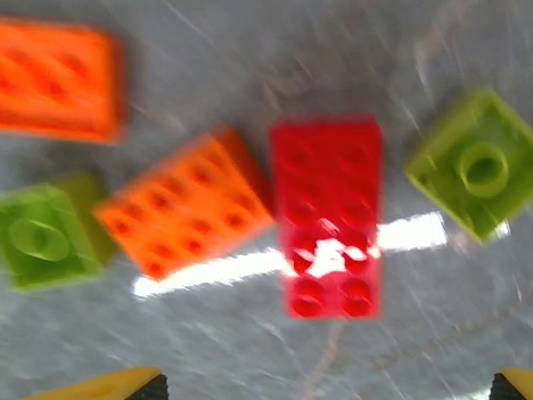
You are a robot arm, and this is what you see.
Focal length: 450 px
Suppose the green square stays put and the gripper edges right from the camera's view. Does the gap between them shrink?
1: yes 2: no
1: yes
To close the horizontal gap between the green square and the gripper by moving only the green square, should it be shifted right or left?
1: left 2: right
1: left
